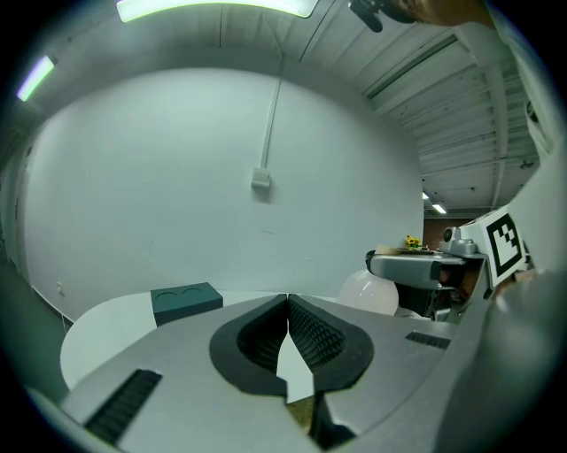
Q: At what distance from the camera does the surface at (314,139) appear? Use m.
A: 0.752 m
Q: Looking at this photo, is the surface at (302,301) farther from the camera than the small wall box near (260,180)?
A: no
Q: Tell me how far it is between the small wall box near (260,180) and the surface at (188,245). Use m.
A: 0.481 m
Q: Which is closer to where the photo was taken from, the surface at (348,344) or the surface at (187,157)?
A: the surface at (348,344)
Q: For this image, determine the depth of the surface at (364,232). Use m.
A: 0.888 m
